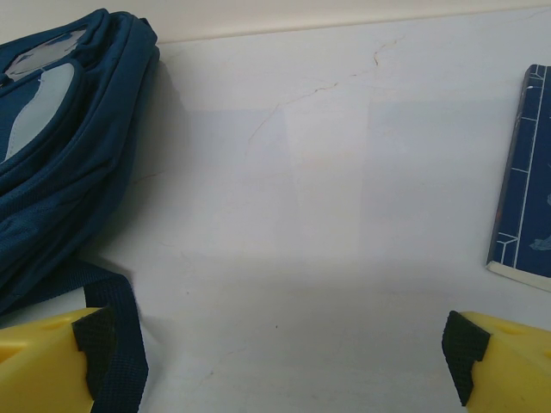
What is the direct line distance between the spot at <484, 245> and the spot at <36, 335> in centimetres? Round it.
About 20 centimetres.
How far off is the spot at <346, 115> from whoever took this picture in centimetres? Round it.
About 26 centimetres.
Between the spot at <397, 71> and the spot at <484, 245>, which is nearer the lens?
The spot at <484, 245>.
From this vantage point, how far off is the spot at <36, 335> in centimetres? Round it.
About 7 centimetres.
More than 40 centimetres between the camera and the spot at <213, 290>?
No.
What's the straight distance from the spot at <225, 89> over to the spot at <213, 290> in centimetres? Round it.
About 20 centimetres.
